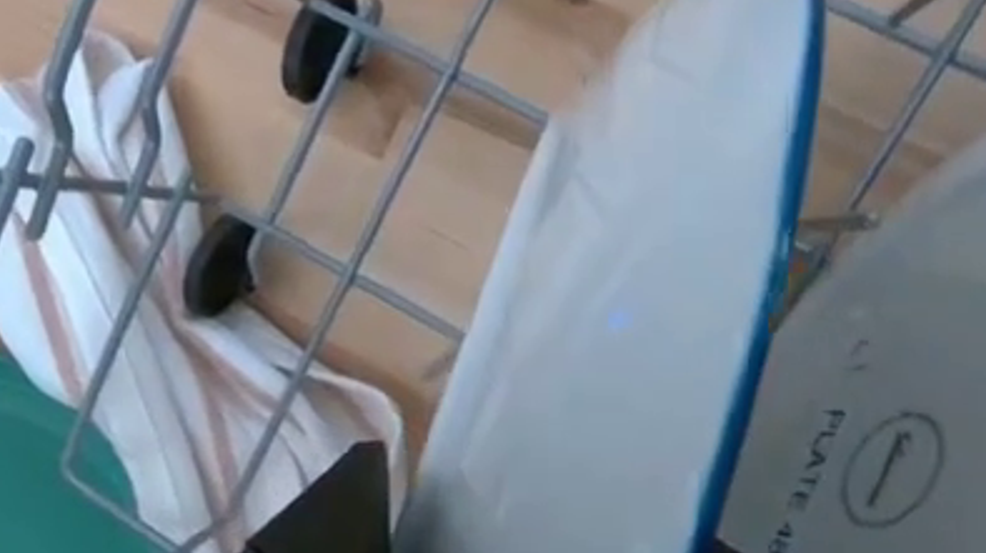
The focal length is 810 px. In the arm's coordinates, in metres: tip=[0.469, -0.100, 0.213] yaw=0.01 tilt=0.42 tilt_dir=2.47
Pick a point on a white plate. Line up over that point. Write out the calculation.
White plate: at (556, 529)
Spot straight below the gripper: (596, 339)
Offset right in the picture ≈ 0.016 m (measured parallel to the ground, though from here the point appears left of the landing spot)
Offset up in the picture ≈ 0.005 m (measured parallel to the ground, though from here the point appears below the landing spot)
Picture right, in the arm's axes = (cos(yaw), sin(yaw)) = (cos(0.01), sin(0.01)) = (1.000, 0.010)
Picture up, in the arm's axes = (-sin(yaw), cos(yaw)) = (-0.010, 1.000)
Move = offset right × picture right + offset up × picture up = 0.016 × (1.000, 0.010) + 0.005 × (-0.010, 1.000) = (0.016, 0.005) m
New position = tip + move = (0.469, -0.100) + (0.016, 0.005) = (0.485, -0.095) m
Length of the move = √(0.016² + 0.005²) = 0.017 m
Lined up already (within 0.02 m)? 0.017 < 0.02, so yes
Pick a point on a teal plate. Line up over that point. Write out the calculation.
Teal plate: at (18, 546)
Spot straight below the gripper: (596, 339)
Offset right in the picture ≈ -0.264 m
Offset up in the picture ≈ -0.107 m
Picture right, in the arm's axes = (cos(yaw), sin(yaw)) = (cos(0.01), sin(0.01)) = (1.000, 0.010)
Picture up, in the arm's axes = (-sin(yaw), cos(yaw)) = (-0.010, 1.000)
Move = offset right × picture right + offset up × picture up = -0.264 × (1.000, 0.010) + (-0.107) × (-0.010, 1.000) = (-0.263, -0.110) m
New position = tip + move = (0.469, -0.100) + (-0.263, -0.110) = (0.206, -0.210) m
Length of the move = √((-0.263)² + (-0.110)²) = 0.285 m
Lined up already (within 0.02 m)? 0.285 ≥ 0.02, so no
